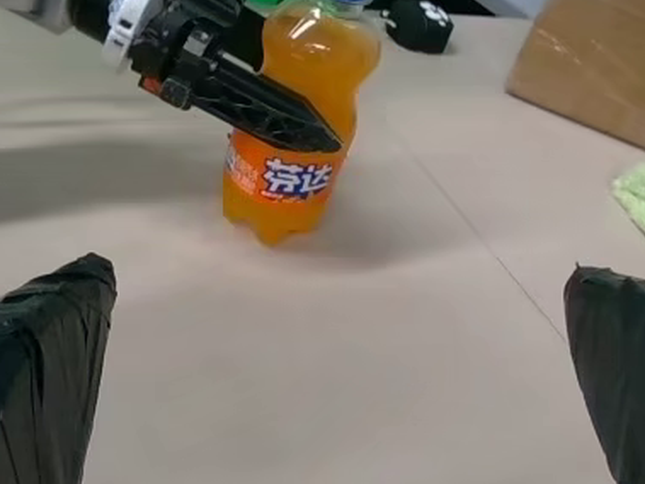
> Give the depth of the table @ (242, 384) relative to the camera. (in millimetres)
289 mm.
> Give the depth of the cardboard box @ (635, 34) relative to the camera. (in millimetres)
522 mm.
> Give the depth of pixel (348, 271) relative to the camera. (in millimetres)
363 mm.
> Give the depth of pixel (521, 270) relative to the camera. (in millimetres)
411 mm.
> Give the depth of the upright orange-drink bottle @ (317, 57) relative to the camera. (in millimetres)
300 mm.
